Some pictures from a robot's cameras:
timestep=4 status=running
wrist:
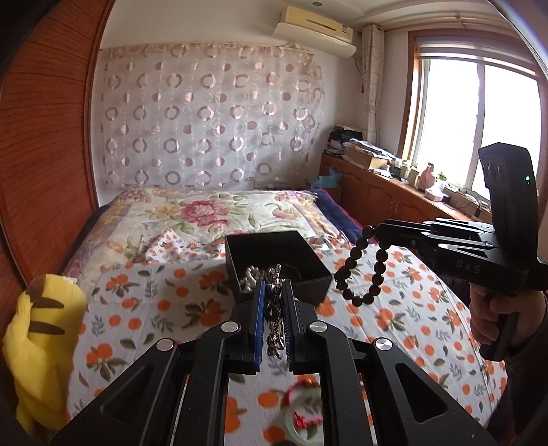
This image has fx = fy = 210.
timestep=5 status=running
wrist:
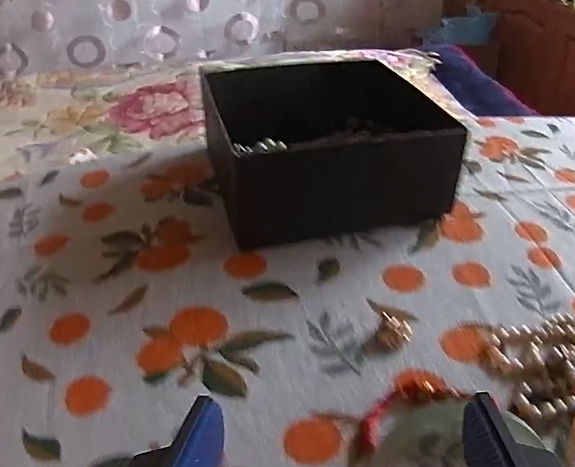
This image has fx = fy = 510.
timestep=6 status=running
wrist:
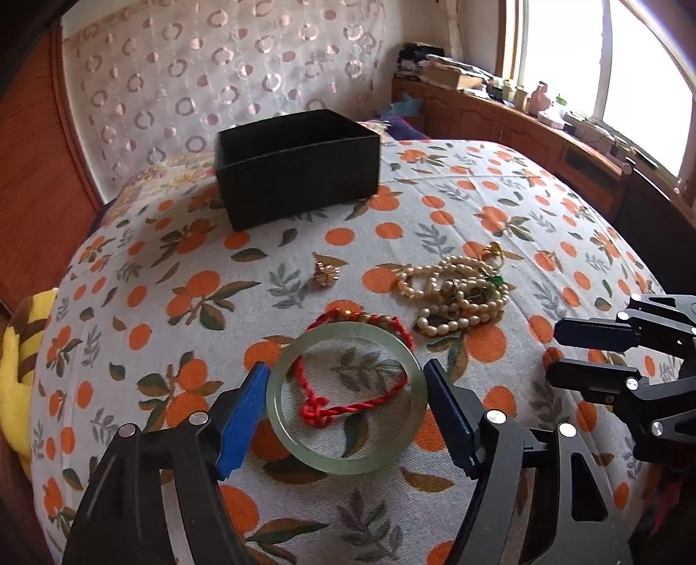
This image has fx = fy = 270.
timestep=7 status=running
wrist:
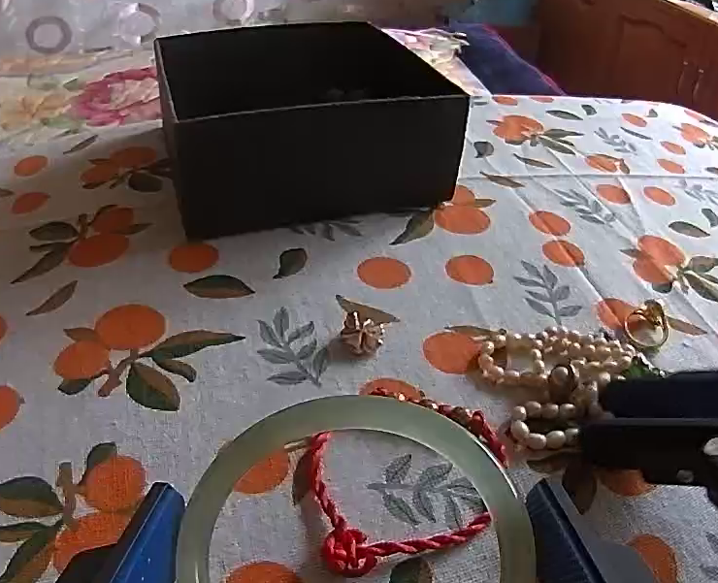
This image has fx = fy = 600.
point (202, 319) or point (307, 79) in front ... Point (202, 319).
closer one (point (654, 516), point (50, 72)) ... Point (654, 516).
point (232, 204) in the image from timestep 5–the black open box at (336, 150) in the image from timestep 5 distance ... 60 millimeters.
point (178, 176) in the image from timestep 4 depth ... 1867 millimeters.
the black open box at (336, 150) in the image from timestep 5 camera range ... 238 millimeters.
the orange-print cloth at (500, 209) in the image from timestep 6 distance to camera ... 216 millimeters.
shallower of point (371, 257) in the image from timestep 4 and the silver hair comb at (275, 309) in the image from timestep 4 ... The silver hair comb at (275, 309) in the image from timestep 4.
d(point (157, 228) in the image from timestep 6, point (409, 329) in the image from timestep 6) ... 248 millimeters.
